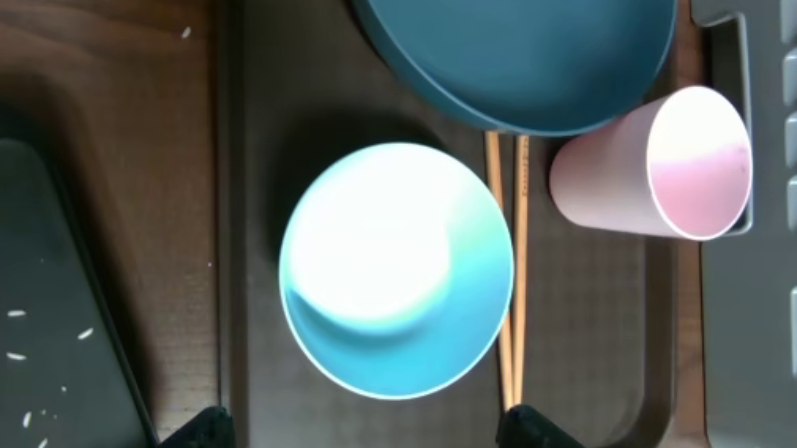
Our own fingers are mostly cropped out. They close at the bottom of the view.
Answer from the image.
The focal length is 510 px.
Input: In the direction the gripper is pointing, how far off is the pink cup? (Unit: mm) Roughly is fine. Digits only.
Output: 170
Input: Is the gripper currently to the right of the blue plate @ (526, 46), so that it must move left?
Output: No.
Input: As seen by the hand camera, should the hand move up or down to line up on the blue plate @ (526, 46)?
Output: up
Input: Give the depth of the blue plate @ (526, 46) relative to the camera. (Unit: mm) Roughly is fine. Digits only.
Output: 309
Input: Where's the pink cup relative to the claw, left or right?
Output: right
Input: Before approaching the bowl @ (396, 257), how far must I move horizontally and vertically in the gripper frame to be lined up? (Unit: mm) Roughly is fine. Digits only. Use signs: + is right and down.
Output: (19, 57)
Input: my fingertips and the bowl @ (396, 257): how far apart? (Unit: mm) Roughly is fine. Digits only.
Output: 195
